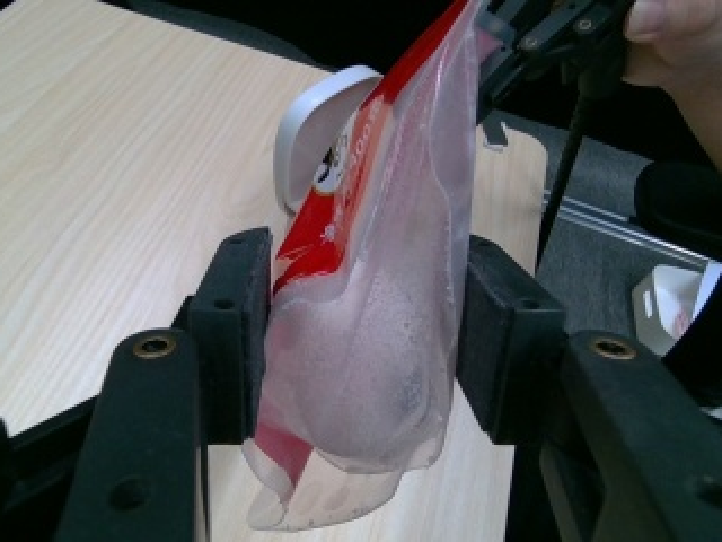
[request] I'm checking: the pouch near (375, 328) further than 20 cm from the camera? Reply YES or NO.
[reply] NO
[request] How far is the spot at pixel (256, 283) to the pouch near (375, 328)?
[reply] about 2.4 cm
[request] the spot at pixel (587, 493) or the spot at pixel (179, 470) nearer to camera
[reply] the spot at pixel (179, 470)
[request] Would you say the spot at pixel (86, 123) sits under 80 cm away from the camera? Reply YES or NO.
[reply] YES
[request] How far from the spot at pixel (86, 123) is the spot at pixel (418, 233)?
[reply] about 44.5 cm
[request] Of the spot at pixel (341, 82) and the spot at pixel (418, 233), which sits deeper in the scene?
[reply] the spot at pixel (341, 82)
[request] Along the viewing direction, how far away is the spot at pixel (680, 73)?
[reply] about 30.0 cm
